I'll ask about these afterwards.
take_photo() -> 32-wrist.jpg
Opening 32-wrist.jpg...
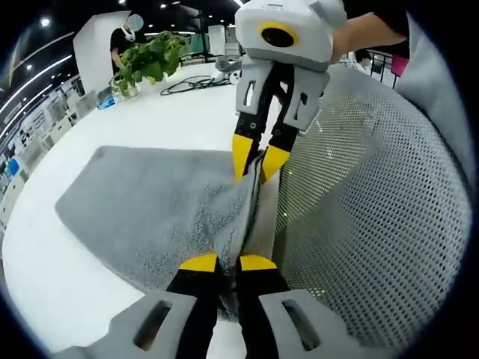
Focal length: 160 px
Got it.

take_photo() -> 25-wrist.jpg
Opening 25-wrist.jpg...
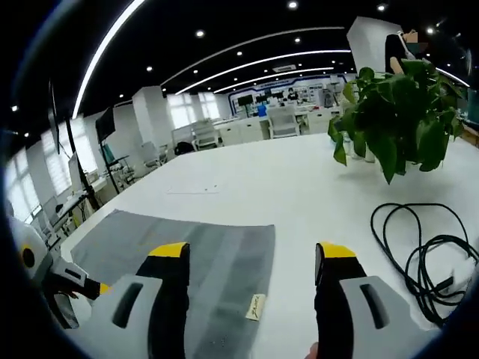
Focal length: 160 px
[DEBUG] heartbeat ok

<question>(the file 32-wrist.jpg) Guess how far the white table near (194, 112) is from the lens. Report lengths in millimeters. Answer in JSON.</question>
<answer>{"result_mm": 360}</answer>
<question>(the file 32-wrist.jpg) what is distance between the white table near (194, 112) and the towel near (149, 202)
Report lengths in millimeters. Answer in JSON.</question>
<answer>{"result_mm": 281}</answer>
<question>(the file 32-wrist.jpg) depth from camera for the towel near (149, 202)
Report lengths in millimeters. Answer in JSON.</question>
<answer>{"result_mm": 158}</answer>
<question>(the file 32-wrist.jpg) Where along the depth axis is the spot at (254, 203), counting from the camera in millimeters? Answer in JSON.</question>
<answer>{"result_mm": 135}</answer>
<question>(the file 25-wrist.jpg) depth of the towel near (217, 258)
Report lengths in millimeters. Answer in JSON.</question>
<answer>{"result_mm": 243}</answer>
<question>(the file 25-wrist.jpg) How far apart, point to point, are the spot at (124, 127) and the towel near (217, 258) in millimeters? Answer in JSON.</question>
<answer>{"result_mm": 5412}</answer>
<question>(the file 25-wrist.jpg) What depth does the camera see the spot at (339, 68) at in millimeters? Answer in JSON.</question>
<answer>{"result_mm": 4526}</answer>
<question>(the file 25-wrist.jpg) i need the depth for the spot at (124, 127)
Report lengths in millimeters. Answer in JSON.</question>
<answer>{"result_mm": 3712}</answer>
